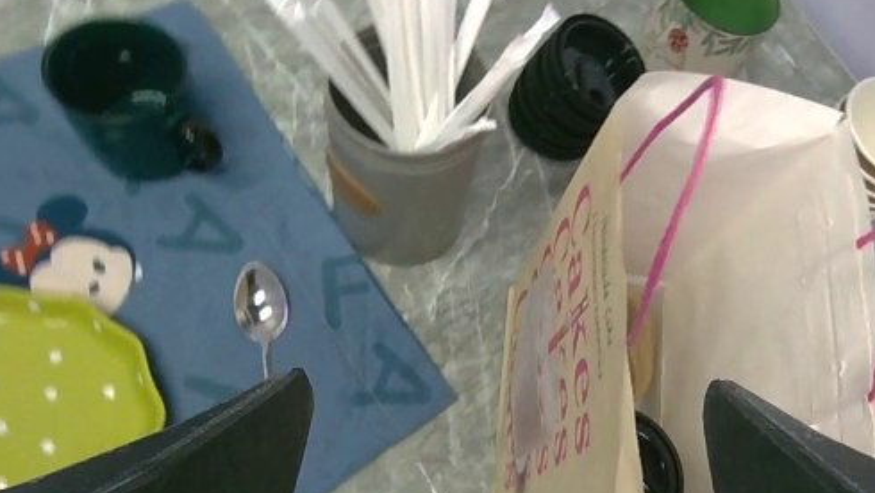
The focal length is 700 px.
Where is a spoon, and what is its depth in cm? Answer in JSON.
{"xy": [259, 293], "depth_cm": 50.4}
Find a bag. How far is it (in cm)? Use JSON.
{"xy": [736, 250], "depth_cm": 42.9}
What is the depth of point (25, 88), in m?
0.53
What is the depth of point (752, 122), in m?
0.35
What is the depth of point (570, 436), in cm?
33.7
